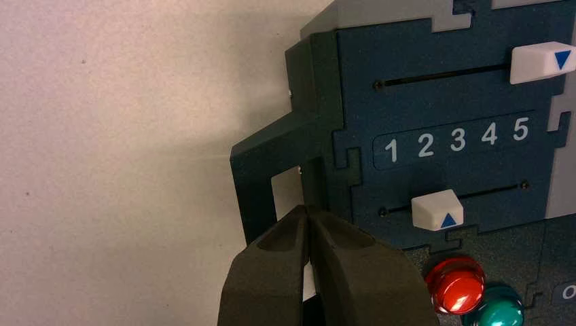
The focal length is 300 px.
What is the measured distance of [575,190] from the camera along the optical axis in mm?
130
